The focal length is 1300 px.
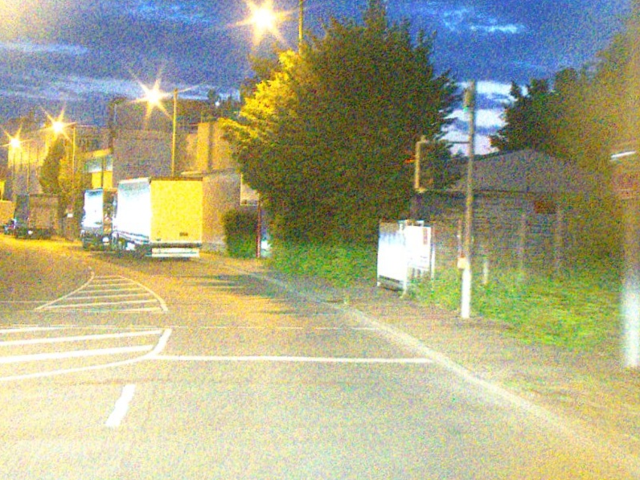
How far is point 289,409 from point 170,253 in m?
51.5

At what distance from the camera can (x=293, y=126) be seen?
137 ft

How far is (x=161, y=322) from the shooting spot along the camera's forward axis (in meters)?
25.1

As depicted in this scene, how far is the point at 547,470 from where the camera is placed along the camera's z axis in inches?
362

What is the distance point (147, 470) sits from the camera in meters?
8.89

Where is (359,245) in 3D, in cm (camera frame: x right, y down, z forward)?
(119, 17, 3915)

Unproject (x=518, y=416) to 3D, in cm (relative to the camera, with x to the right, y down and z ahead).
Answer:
(182, 155, 1210)

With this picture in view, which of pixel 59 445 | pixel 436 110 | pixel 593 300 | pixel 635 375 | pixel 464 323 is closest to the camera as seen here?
pixel 59 445

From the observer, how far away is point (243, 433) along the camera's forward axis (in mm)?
10618

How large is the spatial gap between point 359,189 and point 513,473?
98.6 feet

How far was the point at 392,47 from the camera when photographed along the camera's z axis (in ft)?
134

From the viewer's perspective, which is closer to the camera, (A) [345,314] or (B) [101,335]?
(B) [101,335]

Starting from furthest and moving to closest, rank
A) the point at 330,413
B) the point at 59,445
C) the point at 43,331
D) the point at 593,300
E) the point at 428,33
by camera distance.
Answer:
the point at 428,33 > the point at 43,331 > the point at 593,300 > the point at 330,413 > the point at 59,445

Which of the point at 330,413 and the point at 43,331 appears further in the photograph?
the point at 43,331

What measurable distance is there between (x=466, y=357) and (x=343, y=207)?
22.8 m

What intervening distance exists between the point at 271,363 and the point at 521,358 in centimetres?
323

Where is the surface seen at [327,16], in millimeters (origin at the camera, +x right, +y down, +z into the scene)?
(223, -6464, 39511)

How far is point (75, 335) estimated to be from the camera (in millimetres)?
21381

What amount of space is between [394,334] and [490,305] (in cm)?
262

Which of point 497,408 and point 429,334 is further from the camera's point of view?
point 429,334

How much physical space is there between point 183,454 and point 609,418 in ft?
12.8

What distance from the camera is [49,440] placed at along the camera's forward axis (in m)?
9.97

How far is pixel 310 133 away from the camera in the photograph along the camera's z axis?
38766 mm
